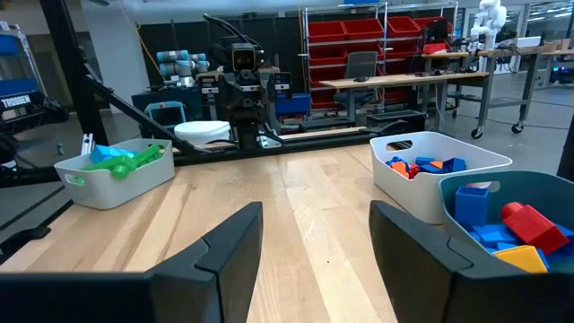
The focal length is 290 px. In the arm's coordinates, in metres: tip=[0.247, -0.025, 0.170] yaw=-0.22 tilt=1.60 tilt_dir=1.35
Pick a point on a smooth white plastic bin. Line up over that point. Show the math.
Smooth white plastic bin: at (413, 192)
Spot straight below the gripper: below the picture
Gap right in the picture ≈ 0.157 m
Gap up in the picture ≈ 0.287 m
Picture right, in the arm's axes = (cos(yaw), sin(yaw)) = (cos(-0.22), sin(-0.22)) = (0.976, -0.218)
Picture up, in the arm's axes = (-sin(yaw), cos(yaw)) = (0.218, 0.976)
Move = gap right × picture right + gap up × picture up = 0.157 × (0.976, -0.218) + 0.287 × (0.218, 0.976) = (0.216, 0.246) m
Goal = tip + move = (0.247, -0.025) + (0.216, 0.246) = (0.463, 0.221) m
Length of the move = √(0.216² + 0.246²) = 0.327 m
Lined up before the move (within 0.02 m)? 0.327 ≥ 0.02, so no
